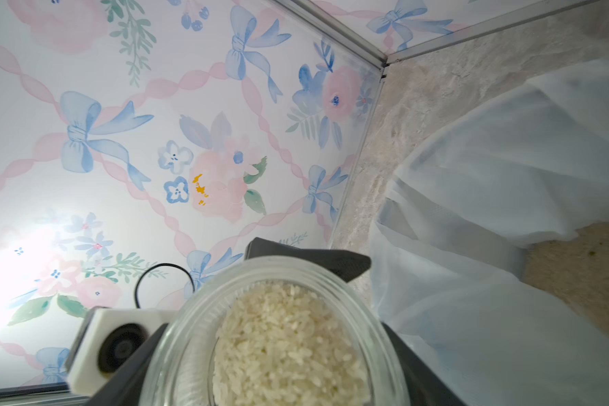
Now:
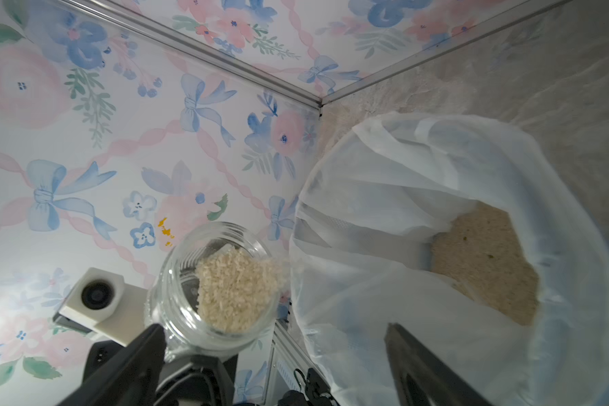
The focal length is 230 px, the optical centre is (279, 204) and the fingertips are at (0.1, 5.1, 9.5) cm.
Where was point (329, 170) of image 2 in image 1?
[462, 140]
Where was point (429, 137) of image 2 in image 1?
out of view
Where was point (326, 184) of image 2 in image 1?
[449, 160]
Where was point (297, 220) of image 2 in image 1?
[387, 201]
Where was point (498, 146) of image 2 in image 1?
out of view
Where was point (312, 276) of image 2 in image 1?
[399, 275]
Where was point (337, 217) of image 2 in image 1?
[443, 205]
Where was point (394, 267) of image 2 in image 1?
[502, 277]
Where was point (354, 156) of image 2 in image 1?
[517, 124]
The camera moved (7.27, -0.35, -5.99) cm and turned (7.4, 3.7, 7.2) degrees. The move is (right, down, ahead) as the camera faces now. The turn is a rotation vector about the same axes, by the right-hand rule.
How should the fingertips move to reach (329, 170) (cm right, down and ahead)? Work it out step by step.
In image 1: (462, 140)
Lens distortion: small
With the camera's turn undone = (462, 140) rotated by (-7.4, -3.7, -7.2) degrees = (427, 154)
Parallax in x = 427 − 329 = 98 px
Pixels from centre = 427 − 279 = 148 px
Depth = (focal length × move right − pixels from centre × move ahead) ÷ parallax = (230 × 7.27 − 148 × (-5.99)) ÷ 98 = (1672.1 − (-886.52)) ÷ 98 = 2558.62 ÷ 98 = 26.1 cm
Right of the camera ≈ 5.8 cm
Down from the camera ≈ -3.7 cm
Offset = (right, down, depth) − fingertips = (5.8, -3.7, 26.1) − (0.1, 5.1, 9.5) = (5.7, -8.8, 16.6) cm
Is that point where the fingertips would close? no
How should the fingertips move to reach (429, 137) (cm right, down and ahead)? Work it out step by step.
In image 1: out of view, so can't triangulate
Depth by eye ≈ 17.2 cm
Right of the camera ≈ 11.3 cm
Down from the camera ≈ -4.7 cm
Offset = (right, down, depth) − fingertips = (11.3, -4.7, 17.2) − (0.1, 5.1, 9.5) = (11.2, -9.8, 7.7) cm
Is that point where the fingertips would close? no
